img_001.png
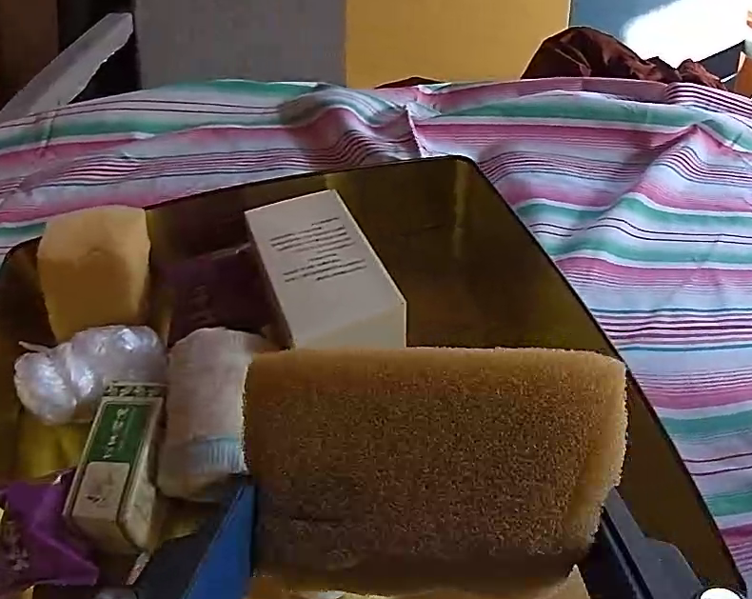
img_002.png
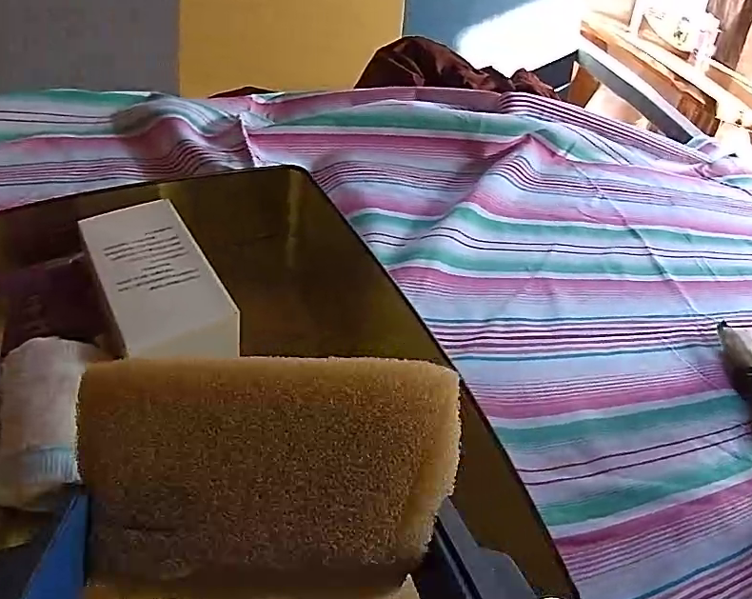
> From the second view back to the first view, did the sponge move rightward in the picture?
Yes.
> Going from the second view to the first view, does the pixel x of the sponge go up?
Yes.
